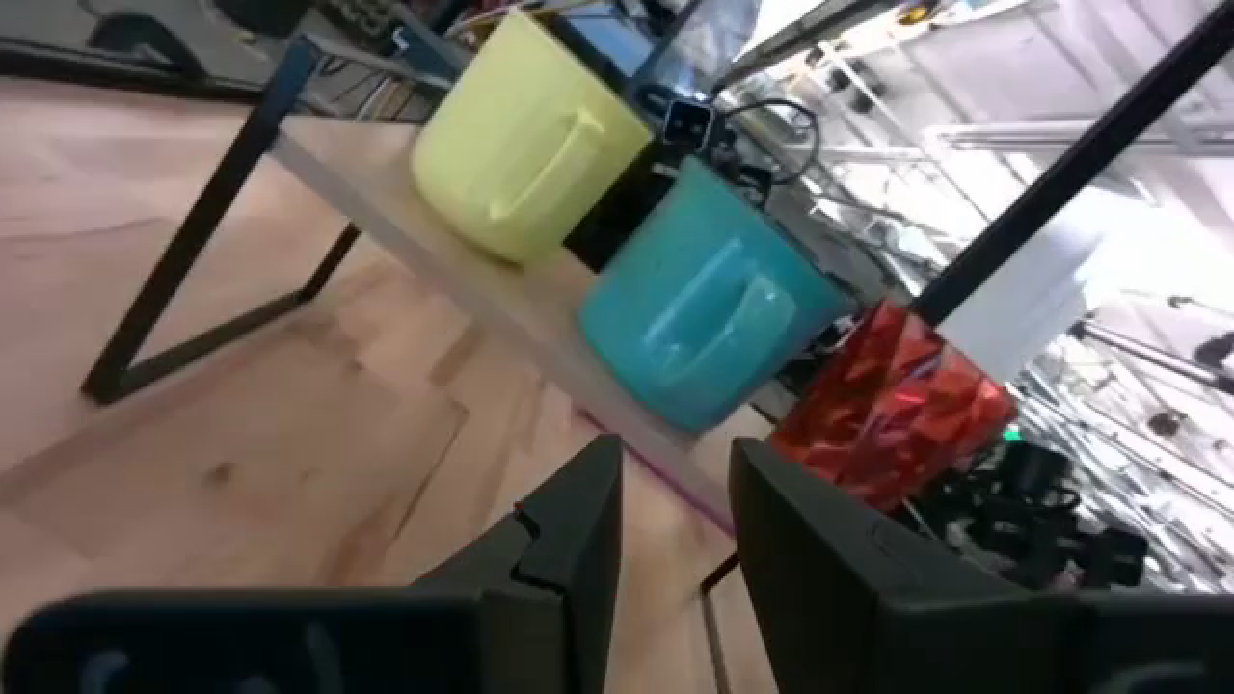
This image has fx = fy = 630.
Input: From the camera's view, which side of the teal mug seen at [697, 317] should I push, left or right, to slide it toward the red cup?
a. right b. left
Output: b
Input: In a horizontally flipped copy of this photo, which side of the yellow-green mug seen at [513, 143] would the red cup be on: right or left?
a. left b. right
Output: a
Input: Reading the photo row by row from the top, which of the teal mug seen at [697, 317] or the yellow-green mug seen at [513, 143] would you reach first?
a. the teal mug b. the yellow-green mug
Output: b
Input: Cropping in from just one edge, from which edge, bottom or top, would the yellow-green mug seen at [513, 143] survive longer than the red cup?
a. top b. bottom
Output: b
